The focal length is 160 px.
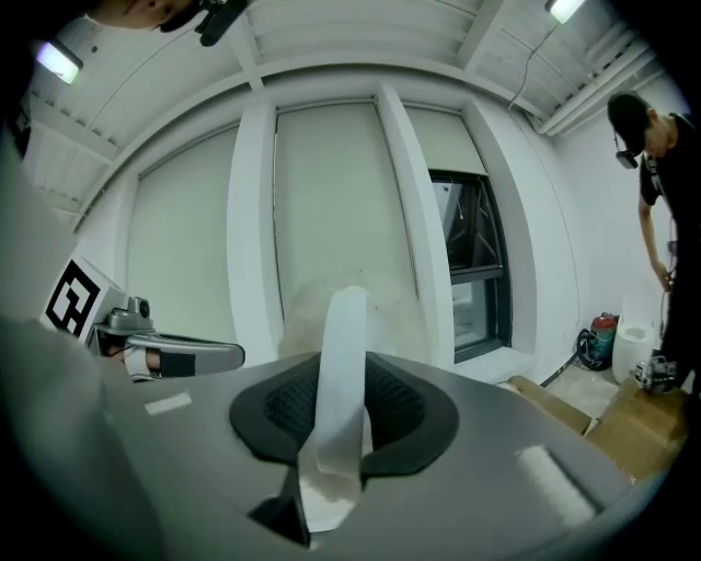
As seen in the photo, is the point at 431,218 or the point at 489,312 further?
the point at 489,312

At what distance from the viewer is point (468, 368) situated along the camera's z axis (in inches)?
37.13

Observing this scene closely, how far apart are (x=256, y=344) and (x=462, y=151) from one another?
1.995 m

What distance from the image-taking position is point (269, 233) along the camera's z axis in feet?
2.923

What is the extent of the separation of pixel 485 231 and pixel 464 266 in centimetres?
36.3

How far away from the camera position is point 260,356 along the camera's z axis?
2.474ft

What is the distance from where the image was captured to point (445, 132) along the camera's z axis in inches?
40.26

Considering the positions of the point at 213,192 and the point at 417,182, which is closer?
the point at 417,182

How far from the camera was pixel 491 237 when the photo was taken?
1.121m

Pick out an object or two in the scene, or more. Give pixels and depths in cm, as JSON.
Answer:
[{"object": "duster", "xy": [342, 352], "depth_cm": 8.3}]

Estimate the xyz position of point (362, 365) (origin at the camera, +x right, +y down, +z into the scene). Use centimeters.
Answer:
(0.6, 4.7, 7.9)

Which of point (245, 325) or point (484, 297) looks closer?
point (245, 325)

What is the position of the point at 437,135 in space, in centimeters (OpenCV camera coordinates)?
(71.6, -114.1, 101.7)

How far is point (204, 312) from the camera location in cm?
88.7

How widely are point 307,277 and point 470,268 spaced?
114.4 centimetres

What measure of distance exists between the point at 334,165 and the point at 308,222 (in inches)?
16.88

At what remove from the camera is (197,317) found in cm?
88.5

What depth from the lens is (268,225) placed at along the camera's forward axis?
88.9 cm
